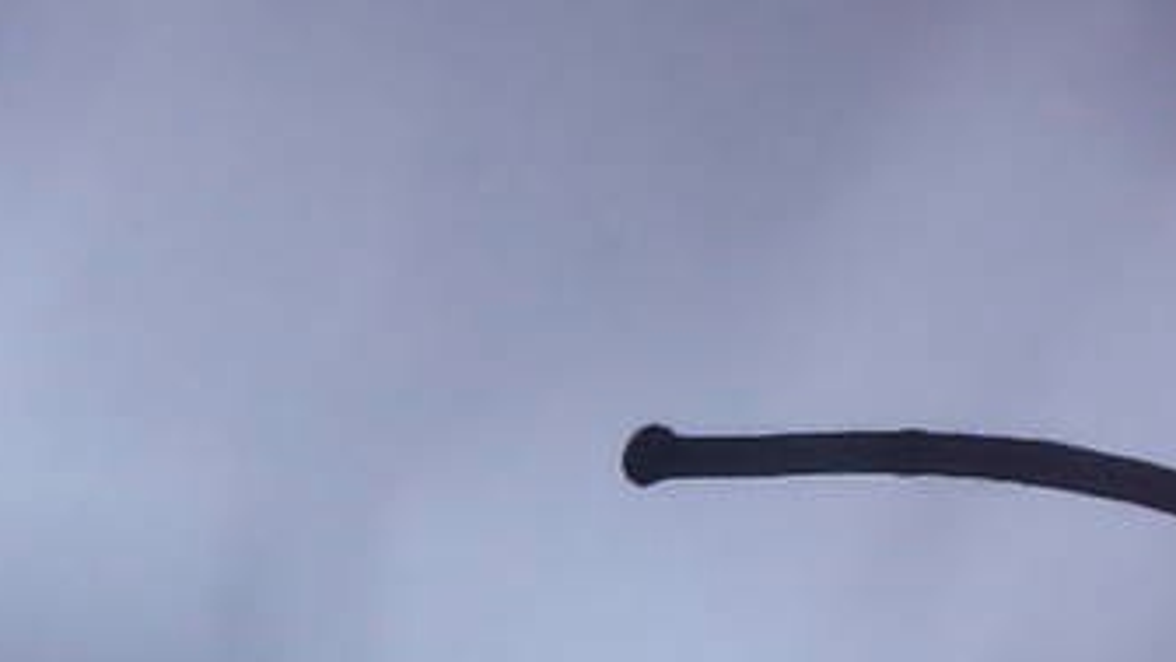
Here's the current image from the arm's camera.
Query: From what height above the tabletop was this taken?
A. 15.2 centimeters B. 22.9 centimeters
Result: A
